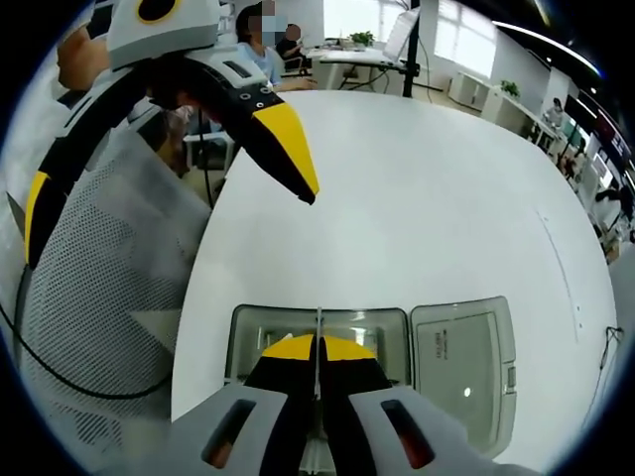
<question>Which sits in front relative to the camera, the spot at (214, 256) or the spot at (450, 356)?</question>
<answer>spot at (450, 356)</answer>
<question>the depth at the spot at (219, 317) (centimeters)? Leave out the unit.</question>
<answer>16.5</answer>
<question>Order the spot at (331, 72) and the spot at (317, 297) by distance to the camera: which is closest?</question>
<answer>spot at (317, 297)</answer>
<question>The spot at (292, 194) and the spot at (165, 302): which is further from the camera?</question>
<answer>spot at (292, 194)</answer>
